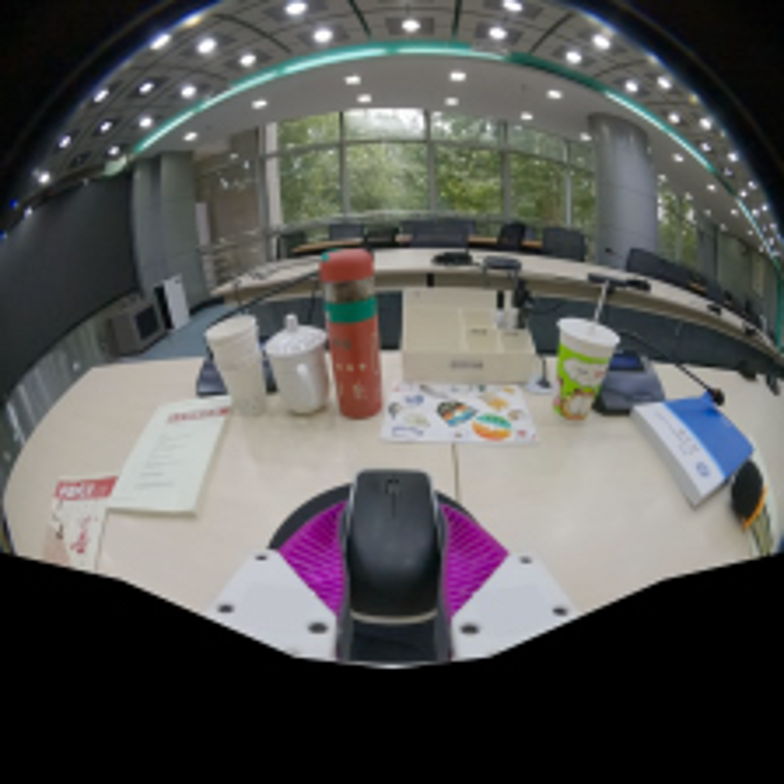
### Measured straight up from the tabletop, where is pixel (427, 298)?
Approximately 10.6 centimeters.

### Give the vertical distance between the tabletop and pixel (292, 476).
Approximately 0.0 centimeters.

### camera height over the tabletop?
Approximately 26.2 centimeters.

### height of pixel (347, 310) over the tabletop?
Approximately 15.6 centimeters.

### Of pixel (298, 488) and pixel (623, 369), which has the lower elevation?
Pixel (298, 488).

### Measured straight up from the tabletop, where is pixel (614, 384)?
Approximately 3.6 centimeters.

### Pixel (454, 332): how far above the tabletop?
Approximately 6.9 centimeters.

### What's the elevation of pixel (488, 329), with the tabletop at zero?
Approximately 7.4 centimeters.

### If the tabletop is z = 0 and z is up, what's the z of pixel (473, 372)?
Approximately 2.2 centimeters.

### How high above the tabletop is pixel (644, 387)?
Approximately 3.4 centimeters.

